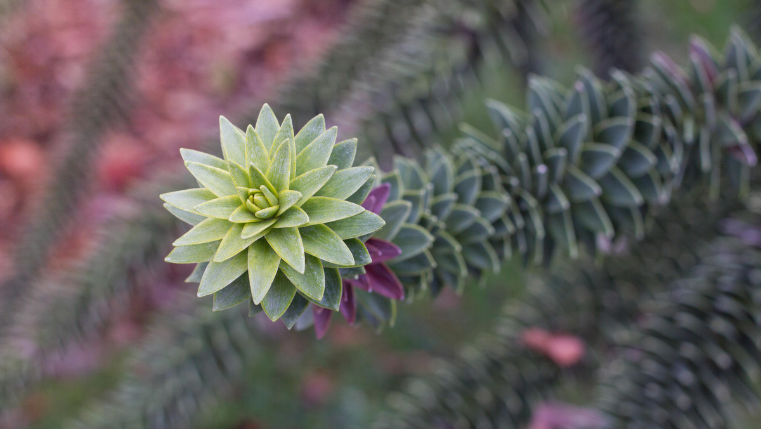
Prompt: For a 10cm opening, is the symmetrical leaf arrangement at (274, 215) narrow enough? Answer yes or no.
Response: Yes.

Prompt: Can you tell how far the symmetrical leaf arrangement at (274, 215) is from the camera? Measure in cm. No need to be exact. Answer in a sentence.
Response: From the viewpoint of this photo, the symmetrical leaf arrangement at (274, 215) is 23cm away.

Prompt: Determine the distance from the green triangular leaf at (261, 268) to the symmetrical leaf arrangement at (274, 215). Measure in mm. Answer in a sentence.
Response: distance from the green triangular leaf at (261, 268) to the symmetrical leaf arrangement at (274, 215) is roughly 21mm

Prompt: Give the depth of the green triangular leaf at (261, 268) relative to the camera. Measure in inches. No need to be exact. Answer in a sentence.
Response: Measured from the camera, the green triangular leaf at (261, 268) is 9in away.

